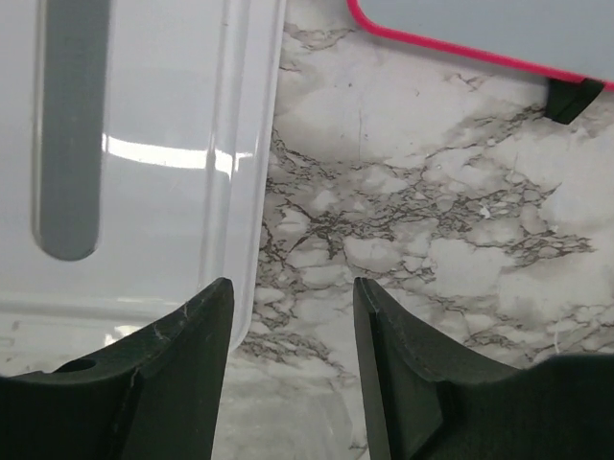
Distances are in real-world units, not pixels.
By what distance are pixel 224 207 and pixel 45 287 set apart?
4.45 inches

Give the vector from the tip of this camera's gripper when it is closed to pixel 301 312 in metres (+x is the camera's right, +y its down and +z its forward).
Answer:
(0.001, 0.035, 0.128)

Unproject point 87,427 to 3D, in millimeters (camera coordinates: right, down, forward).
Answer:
(-28, 25, 53)

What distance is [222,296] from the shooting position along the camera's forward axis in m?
0.125

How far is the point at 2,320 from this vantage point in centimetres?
24.2

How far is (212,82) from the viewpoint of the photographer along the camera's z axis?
23.5cm

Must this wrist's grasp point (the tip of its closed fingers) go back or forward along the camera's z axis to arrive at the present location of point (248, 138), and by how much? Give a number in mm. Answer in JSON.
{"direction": "forward", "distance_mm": 93}

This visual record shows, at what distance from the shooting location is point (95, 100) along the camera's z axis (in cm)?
22.9

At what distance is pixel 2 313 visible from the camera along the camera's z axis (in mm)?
242

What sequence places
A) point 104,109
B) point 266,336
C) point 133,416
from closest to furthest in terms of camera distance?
1. point 133,416
2. point 104,109
3. point 266,336

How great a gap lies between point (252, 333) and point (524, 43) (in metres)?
0.241

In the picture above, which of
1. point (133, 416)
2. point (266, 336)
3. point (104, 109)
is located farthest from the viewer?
point (266, 336)

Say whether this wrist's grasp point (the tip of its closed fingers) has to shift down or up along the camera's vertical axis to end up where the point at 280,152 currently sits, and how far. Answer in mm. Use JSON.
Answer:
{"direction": "up", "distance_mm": 69}

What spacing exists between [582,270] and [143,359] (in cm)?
32.0

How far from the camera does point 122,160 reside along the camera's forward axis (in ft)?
0.770

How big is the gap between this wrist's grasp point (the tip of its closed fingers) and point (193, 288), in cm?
12.2

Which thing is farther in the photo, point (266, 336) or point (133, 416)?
point (266, 336)

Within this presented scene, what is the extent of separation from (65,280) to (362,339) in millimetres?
195

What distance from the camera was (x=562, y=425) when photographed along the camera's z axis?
34 mm

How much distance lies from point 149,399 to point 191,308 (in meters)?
0.044

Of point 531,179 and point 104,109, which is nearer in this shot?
point 104,109

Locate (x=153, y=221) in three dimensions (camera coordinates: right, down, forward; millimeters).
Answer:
(-89, -5, 242)

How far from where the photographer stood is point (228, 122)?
0.786 feet

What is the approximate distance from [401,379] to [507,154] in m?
0.246

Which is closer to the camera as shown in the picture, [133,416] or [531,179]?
[133,416]

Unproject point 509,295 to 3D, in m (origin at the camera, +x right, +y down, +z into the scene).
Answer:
(0.145, 0.047, 0.293)

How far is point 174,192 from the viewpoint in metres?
0.241
